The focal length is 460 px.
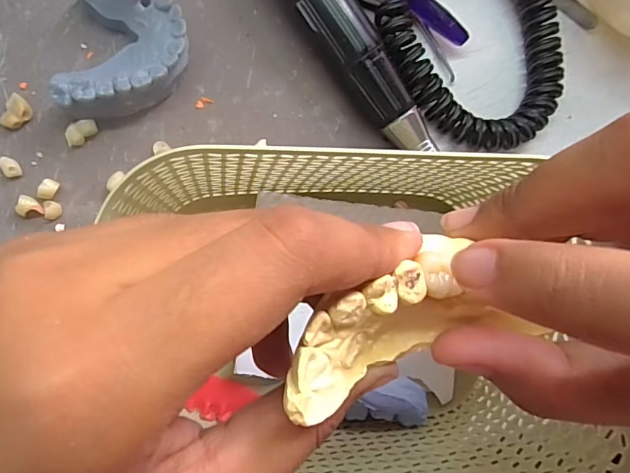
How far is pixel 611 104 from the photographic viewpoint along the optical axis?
259mm

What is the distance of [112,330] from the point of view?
0.068 meters

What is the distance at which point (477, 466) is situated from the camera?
18.4cm

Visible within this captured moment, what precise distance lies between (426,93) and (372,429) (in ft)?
0.511

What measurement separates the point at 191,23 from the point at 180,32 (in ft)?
0.085

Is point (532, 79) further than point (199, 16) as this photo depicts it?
Yes

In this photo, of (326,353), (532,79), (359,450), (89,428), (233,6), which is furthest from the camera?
(532,79)

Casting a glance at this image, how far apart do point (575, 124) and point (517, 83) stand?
0.123 ft

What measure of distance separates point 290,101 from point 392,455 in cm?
16.0

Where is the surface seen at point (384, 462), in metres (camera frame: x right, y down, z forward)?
(0.024, 0.085, 0.186)

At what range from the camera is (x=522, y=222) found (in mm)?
109

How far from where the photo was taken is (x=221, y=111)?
21.4 cm

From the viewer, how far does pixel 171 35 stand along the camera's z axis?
19.0cm

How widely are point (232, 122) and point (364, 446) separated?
0.154 m

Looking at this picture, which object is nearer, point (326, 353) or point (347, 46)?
point (326, 353)

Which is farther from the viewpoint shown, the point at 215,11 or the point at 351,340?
the point at 215,11

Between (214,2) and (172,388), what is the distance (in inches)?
7.96

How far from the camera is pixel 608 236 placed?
0.328 feet

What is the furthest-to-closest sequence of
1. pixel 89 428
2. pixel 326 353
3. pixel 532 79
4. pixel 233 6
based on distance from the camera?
pixel 532 79, pixel 233 6, pixel 326 353, pixel 89 428

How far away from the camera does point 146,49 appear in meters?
0.192

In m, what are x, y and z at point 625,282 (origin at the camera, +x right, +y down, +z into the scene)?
(0.045, 0.006, 0.075)

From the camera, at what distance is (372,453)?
193 mm

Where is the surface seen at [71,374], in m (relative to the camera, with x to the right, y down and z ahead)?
(-0.036, 0.020, 0.064)
